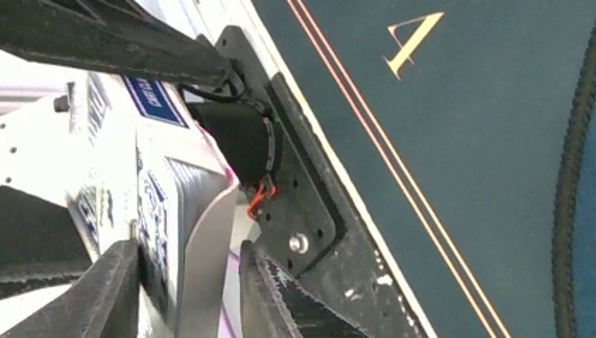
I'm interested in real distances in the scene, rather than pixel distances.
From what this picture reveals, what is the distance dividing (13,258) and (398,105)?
250mm

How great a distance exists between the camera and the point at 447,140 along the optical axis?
0.34 metres

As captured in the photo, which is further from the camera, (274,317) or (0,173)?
(0,173)

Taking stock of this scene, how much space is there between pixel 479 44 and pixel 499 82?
23mm

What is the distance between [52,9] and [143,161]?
4.1cm

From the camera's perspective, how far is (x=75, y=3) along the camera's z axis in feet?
0.49

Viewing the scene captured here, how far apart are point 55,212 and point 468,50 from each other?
0.23 m

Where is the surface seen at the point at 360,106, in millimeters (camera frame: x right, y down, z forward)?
(37, -38, 390)

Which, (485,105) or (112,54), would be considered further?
(485,105)

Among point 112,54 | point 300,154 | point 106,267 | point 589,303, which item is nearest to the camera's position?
point 106,267

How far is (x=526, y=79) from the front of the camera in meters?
0.30

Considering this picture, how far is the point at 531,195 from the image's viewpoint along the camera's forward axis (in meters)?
0.30

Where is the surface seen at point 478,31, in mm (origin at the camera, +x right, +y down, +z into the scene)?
(87, -68, 323)

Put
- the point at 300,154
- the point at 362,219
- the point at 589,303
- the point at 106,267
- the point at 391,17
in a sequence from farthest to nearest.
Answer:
1. the point at 300,154
2. the point at 362,219
3. the point at 391,17
4. the point at 589,303
5. the point at 106,267

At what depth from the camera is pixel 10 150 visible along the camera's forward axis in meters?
0.34

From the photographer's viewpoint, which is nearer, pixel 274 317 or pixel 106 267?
pixel 274 317

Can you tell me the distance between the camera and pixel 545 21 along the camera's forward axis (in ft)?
0.97

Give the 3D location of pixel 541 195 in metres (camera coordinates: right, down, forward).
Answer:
(0.109, 0.012, 0.300)

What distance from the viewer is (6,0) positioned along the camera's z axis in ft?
0.41

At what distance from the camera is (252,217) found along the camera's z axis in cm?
46.9

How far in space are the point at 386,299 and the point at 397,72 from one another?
13.3 cm

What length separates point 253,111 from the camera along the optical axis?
439 millimetres

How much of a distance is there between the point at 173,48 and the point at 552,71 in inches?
7.76
